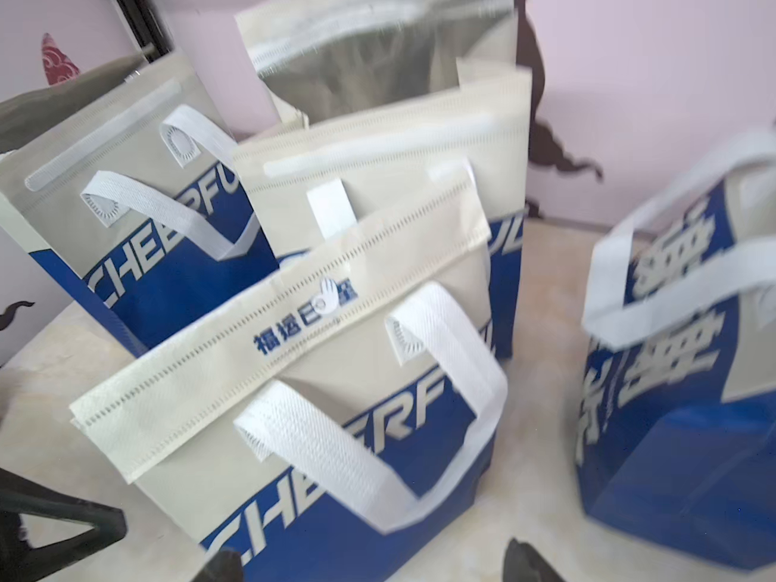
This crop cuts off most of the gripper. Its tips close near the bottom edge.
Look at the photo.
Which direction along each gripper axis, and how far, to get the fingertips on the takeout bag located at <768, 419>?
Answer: 186 millimeters right, 27 millimeters down, 93 millimeters forward
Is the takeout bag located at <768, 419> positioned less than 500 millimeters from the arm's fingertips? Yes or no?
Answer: Yes
